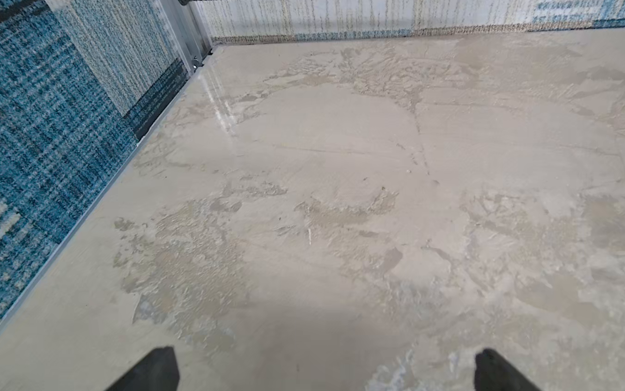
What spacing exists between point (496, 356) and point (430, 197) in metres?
0.139

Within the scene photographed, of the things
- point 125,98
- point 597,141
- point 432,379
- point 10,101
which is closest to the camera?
point 432,379

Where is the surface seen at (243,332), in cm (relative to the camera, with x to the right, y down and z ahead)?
(-3.9, 7.2, 18.0)

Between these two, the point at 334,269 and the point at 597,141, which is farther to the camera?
the point at 597,141

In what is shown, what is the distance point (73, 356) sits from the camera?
0.187 m

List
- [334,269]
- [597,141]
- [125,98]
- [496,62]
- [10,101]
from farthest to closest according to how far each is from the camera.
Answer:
[125,98]
[496,62]
[10,101]
[597,141]
[334,269]

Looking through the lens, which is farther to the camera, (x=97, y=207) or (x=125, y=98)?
(x=125, y=98)

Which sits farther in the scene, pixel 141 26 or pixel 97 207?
pixel 141 26

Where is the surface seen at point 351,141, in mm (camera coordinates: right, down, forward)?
(33, -44, 263)

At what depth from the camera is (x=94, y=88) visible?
330 mm

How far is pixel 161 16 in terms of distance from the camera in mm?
416

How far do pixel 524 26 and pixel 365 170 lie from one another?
287 mm

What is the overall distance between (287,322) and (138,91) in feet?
1.126

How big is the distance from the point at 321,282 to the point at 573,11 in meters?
0.411

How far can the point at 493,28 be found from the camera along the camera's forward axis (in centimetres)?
35.6

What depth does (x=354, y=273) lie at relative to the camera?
19.0 centimetres

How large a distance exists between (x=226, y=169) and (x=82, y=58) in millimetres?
197

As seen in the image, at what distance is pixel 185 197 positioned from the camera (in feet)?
0.832

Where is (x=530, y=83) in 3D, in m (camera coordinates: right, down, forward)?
(0.201, -0.096, 0.275)

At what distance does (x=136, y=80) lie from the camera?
38.3 centimetres

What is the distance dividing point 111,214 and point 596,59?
0.450 meters

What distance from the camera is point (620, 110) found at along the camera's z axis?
0.237 m

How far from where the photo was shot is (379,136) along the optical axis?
0.262m
